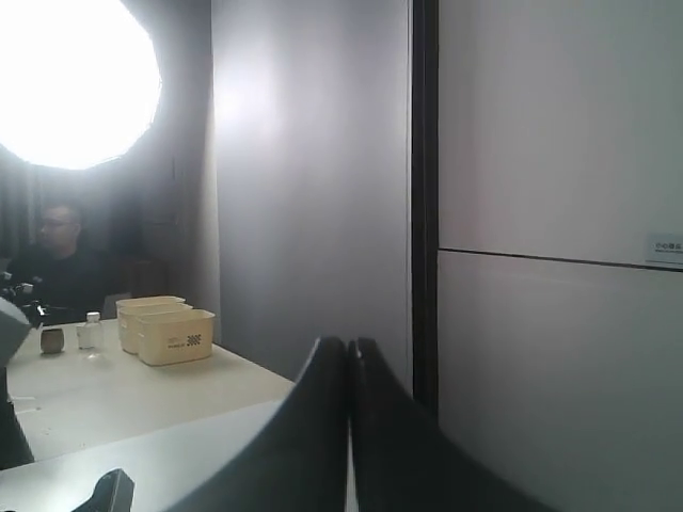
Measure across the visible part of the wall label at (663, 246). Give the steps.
True span ≈ 6.7 cm
Endpoints: (663, 234), (663, 265)
Span in pixels = 265 - 234 = 31 px
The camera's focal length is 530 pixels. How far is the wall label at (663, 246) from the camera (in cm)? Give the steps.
Distance = focal length · true span / span in pixels = 530 · 6.7 / 31 = 114.5 cm
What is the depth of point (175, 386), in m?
1.553
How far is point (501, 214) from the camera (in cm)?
145.8
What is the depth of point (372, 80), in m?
1.749
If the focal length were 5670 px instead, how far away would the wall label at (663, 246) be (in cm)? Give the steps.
Distance = focal length · true span / span in pixels = 5670 · 6.7 / 31 = 1225.5 cm
